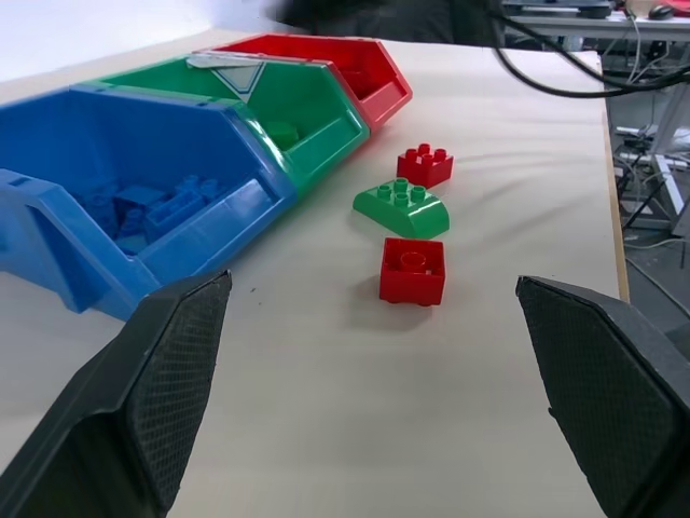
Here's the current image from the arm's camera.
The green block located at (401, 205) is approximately 35 millimeters in width.
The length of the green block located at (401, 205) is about 57 millimeters.
